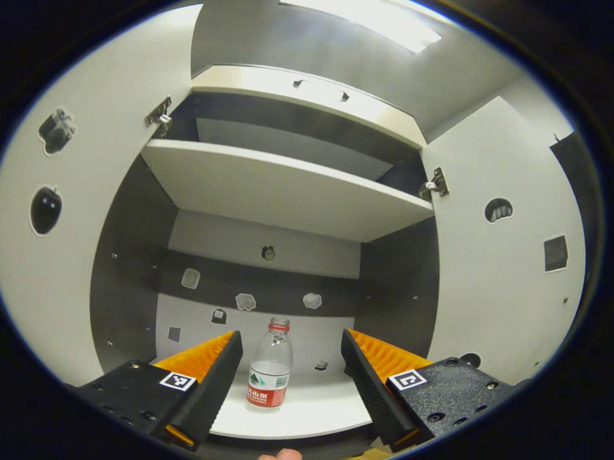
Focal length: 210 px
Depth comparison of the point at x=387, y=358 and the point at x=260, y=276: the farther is the point at x=260, y=276.
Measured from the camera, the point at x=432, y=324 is 10 inches away.
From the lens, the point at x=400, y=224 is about 15 inches away.
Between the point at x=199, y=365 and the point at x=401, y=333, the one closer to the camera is the point at x=199, y=365.
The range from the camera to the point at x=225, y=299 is 16 inches.
